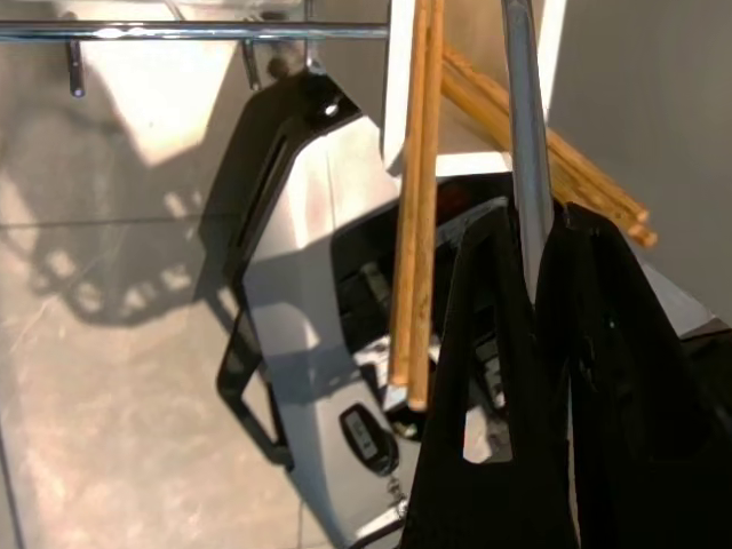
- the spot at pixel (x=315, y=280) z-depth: 74 centimeters
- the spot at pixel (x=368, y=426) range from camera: 58 centimeters
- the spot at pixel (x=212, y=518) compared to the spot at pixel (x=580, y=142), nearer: the spot at pixel (x=580, y=142)
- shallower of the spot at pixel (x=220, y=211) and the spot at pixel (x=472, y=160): the spot at pixel (x=472, y=160)
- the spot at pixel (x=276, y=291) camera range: 73 centimeters
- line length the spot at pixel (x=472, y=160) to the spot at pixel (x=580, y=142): 9 centimeters
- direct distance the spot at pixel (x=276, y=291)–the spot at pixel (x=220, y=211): 25 centimeters
